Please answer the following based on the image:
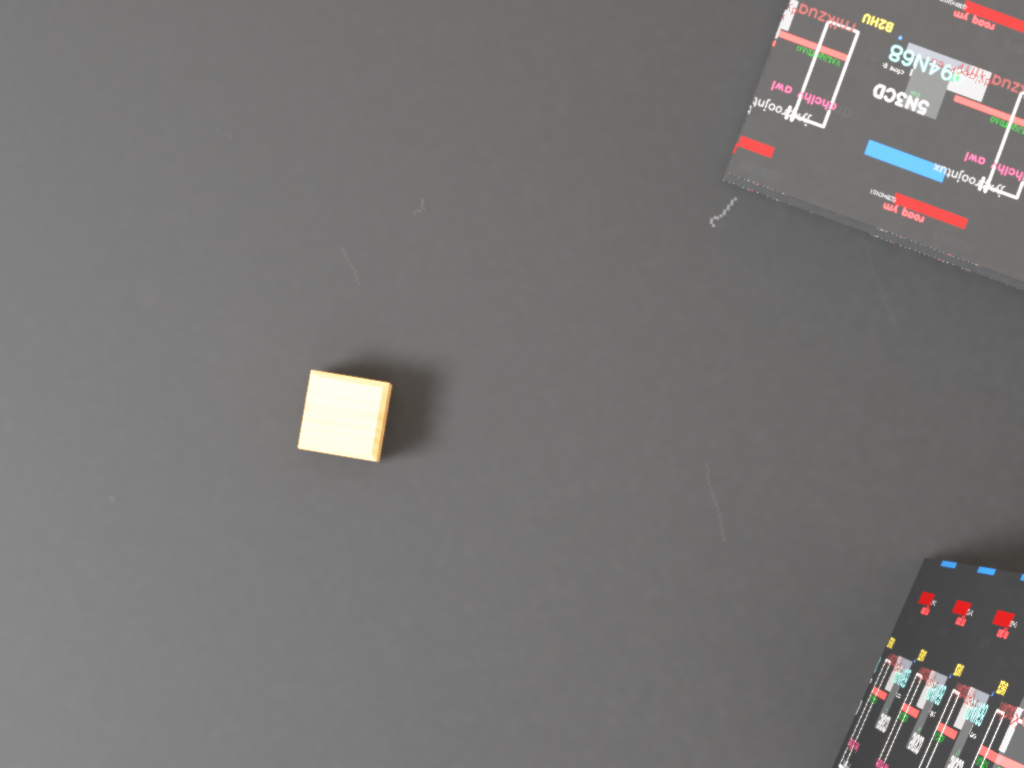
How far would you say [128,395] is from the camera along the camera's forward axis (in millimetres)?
801

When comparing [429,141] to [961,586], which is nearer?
[961,586]

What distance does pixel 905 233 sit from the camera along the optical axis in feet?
2.57

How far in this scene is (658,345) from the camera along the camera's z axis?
80.2cm

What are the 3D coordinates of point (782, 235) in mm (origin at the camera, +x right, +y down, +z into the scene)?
(71, -39, 803)

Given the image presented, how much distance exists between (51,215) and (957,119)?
0.24m

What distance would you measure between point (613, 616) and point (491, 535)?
3.8 centimetres

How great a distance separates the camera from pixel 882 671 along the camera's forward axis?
2.572 ft

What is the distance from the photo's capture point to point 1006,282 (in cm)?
80.1

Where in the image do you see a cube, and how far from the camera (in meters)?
(345, 415), 0.781 meters

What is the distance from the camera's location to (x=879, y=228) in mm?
784

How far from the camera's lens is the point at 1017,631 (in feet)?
2.04

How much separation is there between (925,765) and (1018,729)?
7.7 centimetres

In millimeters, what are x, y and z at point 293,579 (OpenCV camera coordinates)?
(-57, 51, 800)

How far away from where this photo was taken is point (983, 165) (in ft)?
2.58

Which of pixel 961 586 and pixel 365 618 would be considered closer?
pixel 961 586

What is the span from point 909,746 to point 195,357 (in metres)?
0.22
